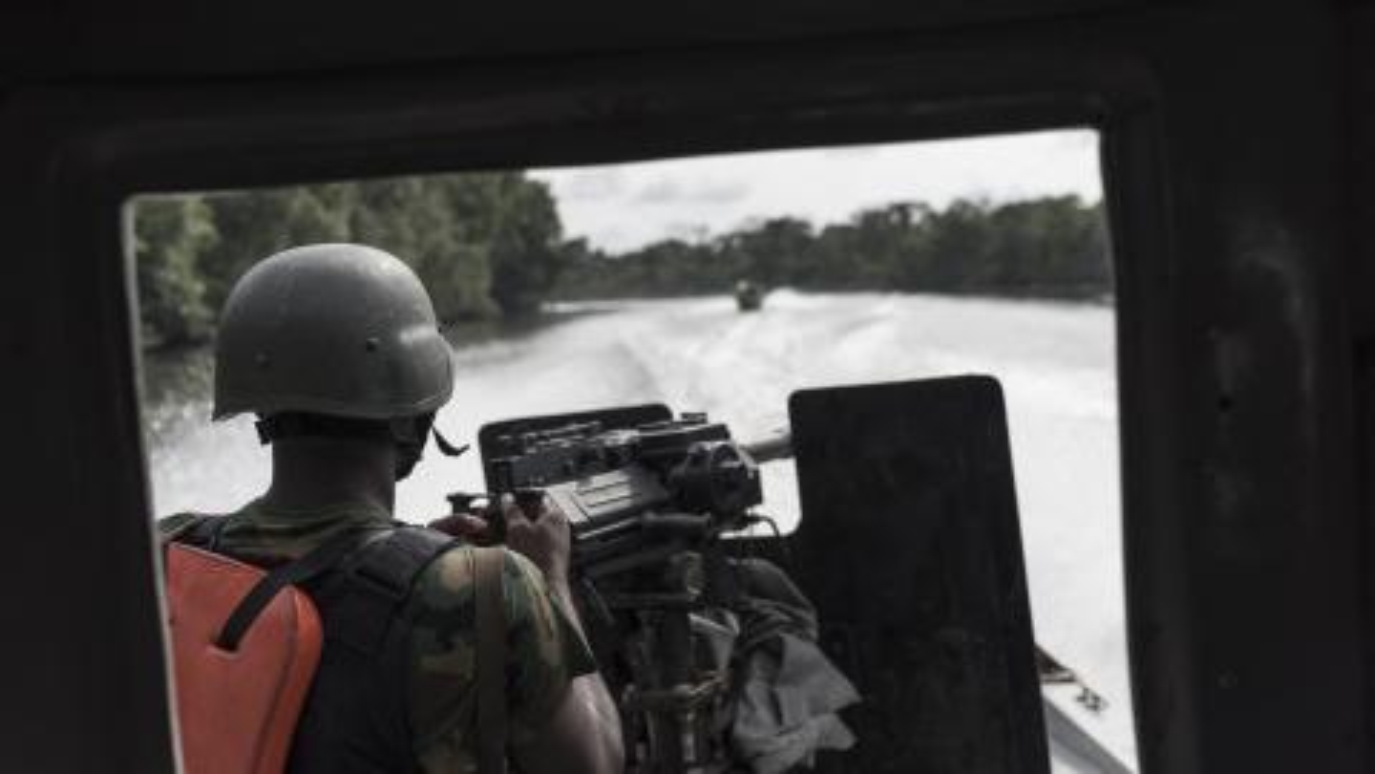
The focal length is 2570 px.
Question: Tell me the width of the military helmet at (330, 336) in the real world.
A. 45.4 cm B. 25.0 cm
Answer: B. 25.0 cm

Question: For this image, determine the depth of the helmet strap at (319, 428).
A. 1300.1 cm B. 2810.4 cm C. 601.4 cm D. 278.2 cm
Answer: D. 278.2 cm

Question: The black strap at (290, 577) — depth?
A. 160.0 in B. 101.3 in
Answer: B. 101.3 in

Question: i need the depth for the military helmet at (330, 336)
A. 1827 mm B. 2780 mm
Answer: B. 2780 mm

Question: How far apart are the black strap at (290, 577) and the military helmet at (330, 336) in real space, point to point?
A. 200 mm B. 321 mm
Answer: B. 321 mm

